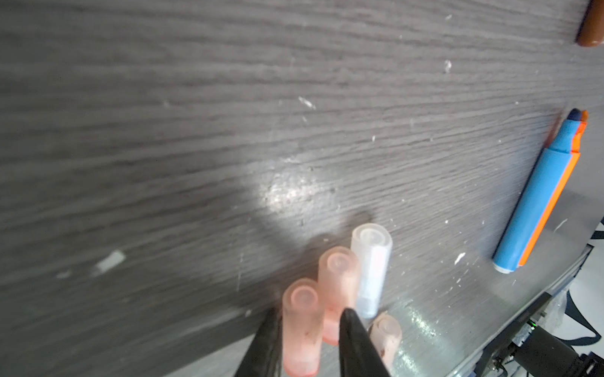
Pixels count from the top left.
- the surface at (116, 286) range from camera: 0.066 metres
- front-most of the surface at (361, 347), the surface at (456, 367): The surface at (361, 347)
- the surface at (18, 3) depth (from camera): 0.040 metres
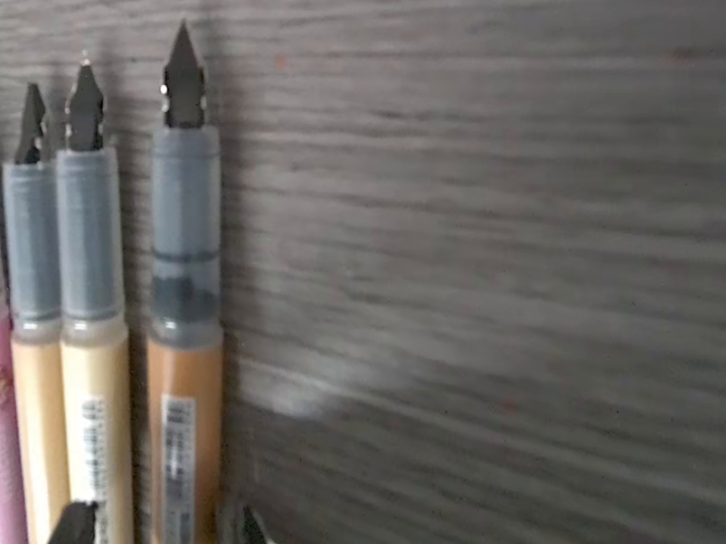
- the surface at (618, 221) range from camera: 0.080 metres
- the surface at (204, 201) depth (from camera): 0.088 metres
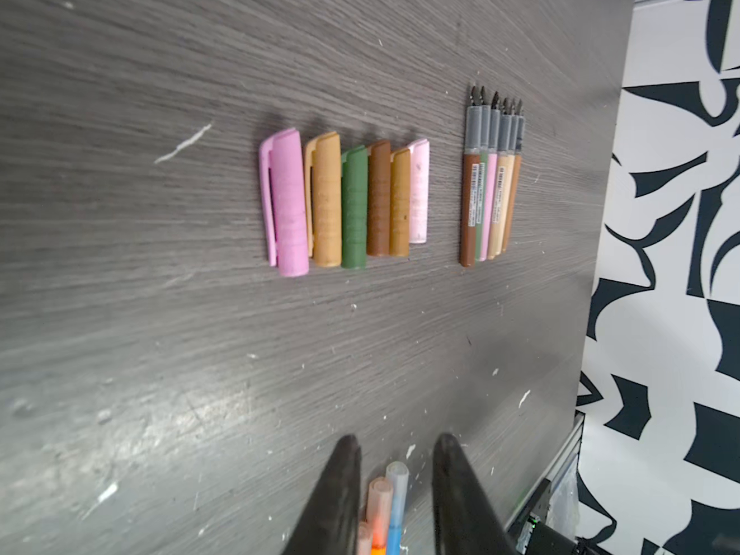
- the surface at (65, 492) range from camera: 0.135 metres
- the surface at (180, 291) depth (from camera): 0.146 metres
